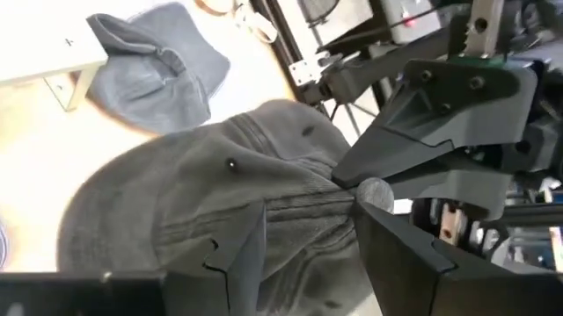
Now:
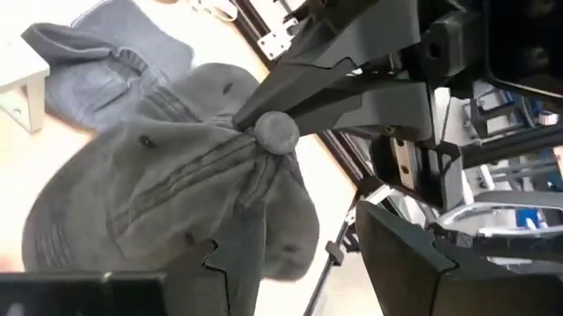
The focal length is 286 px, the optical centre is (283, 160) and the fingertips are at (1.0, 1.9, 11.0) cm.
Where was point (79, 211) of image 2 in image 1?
[127, 207]
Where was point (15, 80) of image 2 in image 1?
[75, 65]
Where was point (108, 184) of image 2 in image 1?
[166, 190]
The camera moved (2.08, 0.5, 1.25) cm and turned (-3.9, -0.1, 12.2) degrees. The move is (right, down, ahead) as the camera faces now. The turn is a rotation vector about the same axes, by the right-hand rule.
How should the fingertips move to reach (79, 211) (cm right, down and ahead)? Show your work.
Match in image 1: (127, 207)
Lens distortion: small
Without the rotation = (127, 207) rotated by (3.9, 0.1, -12.2) degrees = (141, 219)
Parallax in x = 141 − 79 = 62 px
Pixels from centre = 141 − 283 = -142 px
Depth = (focal length × move right − pixels from centre × move ahead) ÷ parallax = (286 × 2.08 − (-142) × 1.25) ÷ 62 = (594.88 − (-177.5)) ÷ 62 = 772.38 ÷ 62 = 12.5 cm
Right of the camera = (x − centre x) × depth ÷ focal length = (79 − 283) × 12.5 ÷ 286 = -8.9 cm
Down from the camera = (y − centre y) × depth ÷ focal length = (211 − 160) × 12.5 ÷ 286 = 2.2 cm
From the fingertips = (right, down, depth) − fingertips = (-8.9, 2.2, 12.5) − (1.0, 1.9, 11.0) = (-9.9, 0.3, 1.5) cm
If I closed now, would that point be between the fingertips? no
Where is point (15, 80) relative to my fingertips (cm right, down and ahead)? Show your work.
Match in image 1: (75, 65)
Lens distortion: small
Without the rotation = (75, 65) rotated by (3.9, 0.1, -12.2) degrees = (54, 91)
Parallax in x = 54 − 15 = 39 px
Pixels from centre = 54 − 283 = -229 px
Depth = (focal length × move right − pixels from centre × move ahead) ÷ parallax = (286 × 2.08 − (-229) × 1.25) ÷ 39 = (594.88 − (-286.25)) ÷ 39 = 881.13 ÷ 39 = 22.6 cm
Right of the camera ≈ -21.5 cm
Down from the camera ≈ -6.5 cm
From the fingertips = (right, down, depth) − fingertips = (-21.5, -6.5, 22.6) − (1.0, 1.9, 11.0) = (-22.5, -8.4, 11.6) cm
If I closed now, would that point be between the fingertips? no
